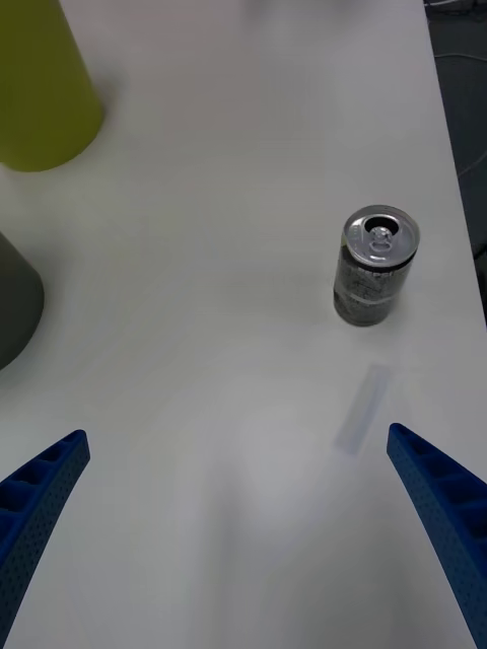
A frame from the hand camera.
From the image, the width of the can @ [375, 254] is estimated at 2.0 inches.
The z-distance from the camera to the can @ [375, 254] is 10.8 inches.
